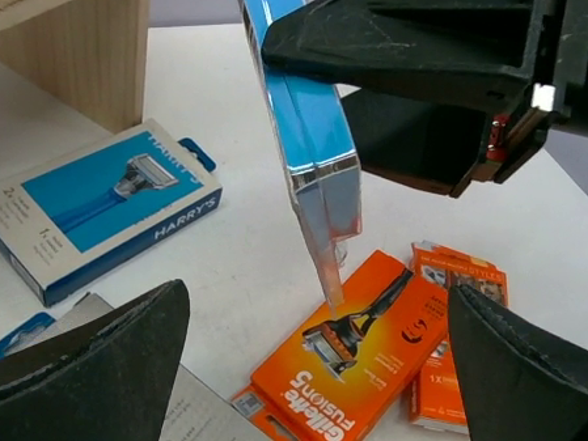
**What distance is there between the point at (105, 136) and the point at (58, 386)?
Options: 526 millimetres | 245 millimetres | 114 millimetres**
526 millimetres

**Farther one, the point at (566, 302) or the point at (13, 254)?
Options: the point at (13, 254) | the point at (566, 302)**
the point at (566, 302)

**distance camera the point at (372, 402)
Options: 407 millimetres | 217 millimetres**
407 millimetres

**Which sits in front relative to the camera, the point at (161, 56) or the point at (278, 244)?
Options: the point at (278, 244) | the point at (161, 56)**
the point at (278, 244)

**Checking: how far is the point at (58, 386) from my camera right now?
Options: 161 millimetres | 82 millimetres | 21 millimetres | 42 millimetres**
82 millimetres

